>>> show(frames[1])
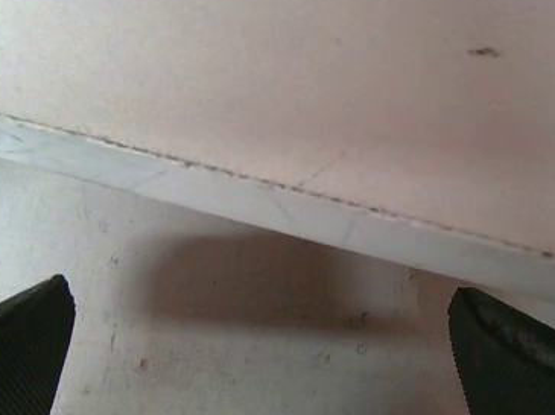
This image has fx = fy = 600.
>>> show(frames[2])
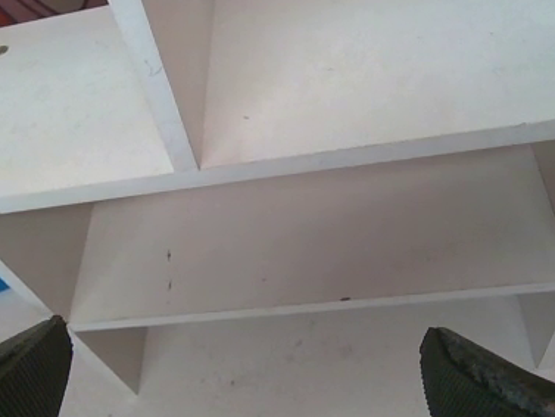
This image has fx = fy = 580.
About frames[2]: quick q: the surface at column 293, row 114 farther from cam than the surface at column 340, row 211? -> No
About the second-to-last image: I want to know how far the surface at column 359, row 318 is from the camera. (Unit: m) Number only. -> 0.174
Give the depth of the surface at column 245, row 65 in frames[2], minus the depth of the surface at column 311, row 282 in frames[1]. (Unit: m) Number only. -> 0.117
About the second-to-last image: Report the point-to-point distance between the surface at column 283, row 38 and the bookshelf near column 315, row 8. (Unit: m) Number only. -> 0.005
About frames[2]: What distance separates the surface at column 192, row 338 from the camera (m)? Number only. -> 0.490
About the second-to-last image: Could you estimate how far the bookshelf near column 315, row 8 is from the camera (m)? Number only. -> 0.064
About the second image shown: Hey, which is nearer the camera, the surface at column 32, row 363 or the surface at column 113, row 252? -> surface at column 32, row 363
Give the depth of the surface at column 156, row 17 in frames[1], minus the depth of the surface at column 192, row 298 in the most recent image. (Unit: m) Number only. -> -0.304
